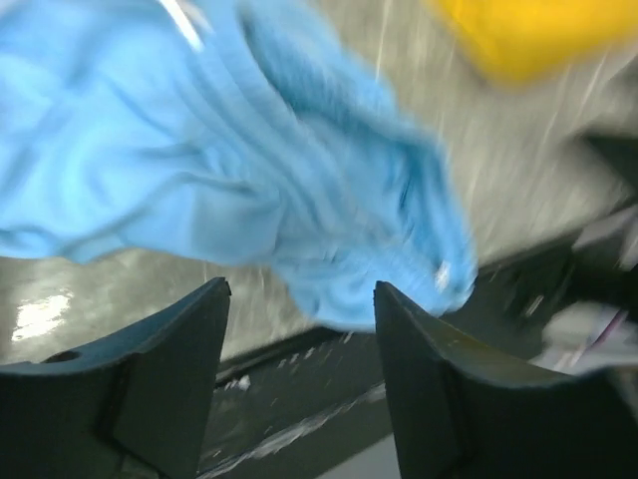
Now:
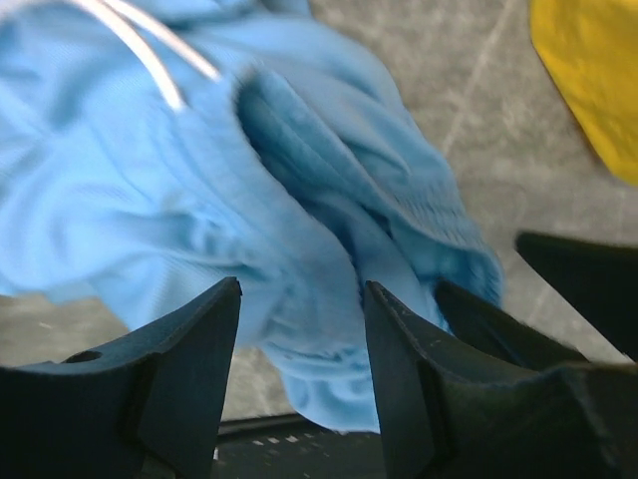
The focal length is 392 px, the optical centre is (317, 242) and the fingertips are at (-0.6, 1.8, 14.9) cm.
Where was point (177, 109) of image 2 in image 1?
[197, 46]
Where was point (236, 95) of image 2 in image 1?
[243, 29]
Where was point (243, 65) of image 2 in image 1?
[241, 4]
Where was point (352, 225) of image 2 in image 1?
[329, 139]
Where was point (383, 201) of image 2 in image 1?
[352, 113]
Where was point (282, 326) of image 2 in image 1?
[288, 239]
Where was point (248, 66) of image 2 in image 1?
[245, 5]
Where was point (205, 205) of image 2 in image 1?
[217, 134]
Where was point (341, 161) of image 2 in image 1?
[317, 83]
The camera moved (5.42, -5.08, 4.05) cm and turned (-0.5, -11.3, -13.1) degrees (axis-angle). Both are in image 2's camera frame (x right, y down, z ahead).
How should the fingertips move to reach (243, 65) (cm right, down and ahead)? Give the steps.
Match in image 1: (241, 4)
Lens distortion: small
Without the rotation = (241, 4) rotated by (0.5, 11.3, 13.1) degrees = (374, -2)
Disparity in x = 374 - 243 = 131 px
Pixels from centre = 374 - 317 = 57 px
Depth = (focal length * move right - pixels from centre * move ahead) / disparity = (392 * 5.42 - 57 * 4.05) / 131 = (2124.64 - 230.85) / 131 = 1893.79 / 131 = 14.5 cm
Right of the camera = (x - centre x) * depth / focal length = (243 - 317) * 14.5 / 392 = -2.7 cm
Down from the camera = (y - centre y) * depth / focal length = (65 - 242) * 14.5 / 392 = -6.5 cm
Offset = (right, down, depth) - fingertips = (-2.7, -6.5, 14.5) - (-0.6, 1.8, 14.9) = (-2.1, -8.3, -0.4) cm
Would closing now pinch that exact spot? no
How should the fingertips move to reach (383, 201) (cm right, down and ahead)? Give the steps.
Match in image 1: (352, 113)
Lens distortion: small
Without the rotation = (352, 113) rotated by (0.5, 11.3, 13.1) degrees = (463, 124)
Disparity in x = 463 - 383 = 80 px
Pixels from centre = 463 - 317 = 146 px
Depth = (focal length * move right - pixels from centre * move ahead) / disparity = (392 * 5.42 - 146 * 4.05) / 80 = (2124.64 - 591.3) / 80 = 1533.34 / 80 = 19.2 cm
Right of the camera = (x - centre x) * depth / focal length = (383 - 317) * 19.2 / 392 = 3.2 cm
Down from the camera = (y - centre y) * depth / focal length = (201 - 242) * 19.2 / 392 = -2.0 cm
Offset = (right, down, depth) - fingertips = (3.2, -2.0, 19.2) - (-0.6, 1.8, 14.9) = (3.8, -3.8, 4.3) cm
Would closing now pinch that exact spot? no
